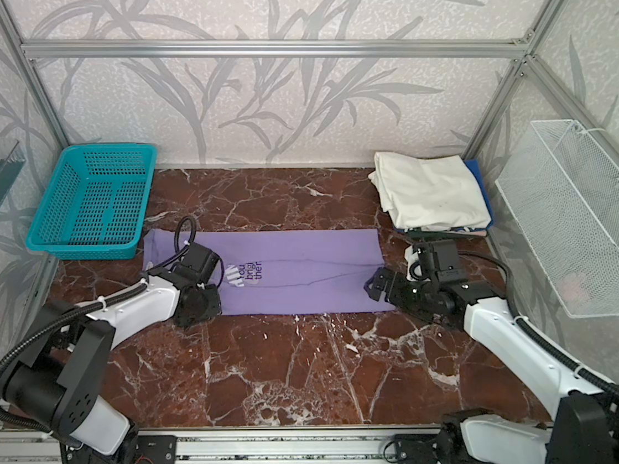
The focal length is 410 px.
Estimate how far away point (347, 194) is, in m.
1.184
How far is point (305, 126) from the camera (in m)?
1.184
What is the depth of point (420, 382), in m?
0.843
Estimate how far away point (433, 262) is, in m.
0.702
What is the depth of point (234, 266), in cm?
102.2
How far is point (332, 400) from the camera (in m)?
0.820
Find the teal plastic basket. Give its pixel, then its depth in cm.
(95, 206), 114.3 cm
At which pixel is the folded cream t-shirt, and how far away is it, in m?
(440, 192), 1.061 m
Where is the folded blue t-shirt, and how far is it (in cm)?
(473, 163), 121.2 cm
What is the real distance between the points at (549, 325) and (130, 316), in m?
0.938
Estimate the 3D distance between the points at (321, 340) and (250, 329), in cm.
15.8
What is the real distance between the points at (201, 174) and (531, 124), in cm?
82.8
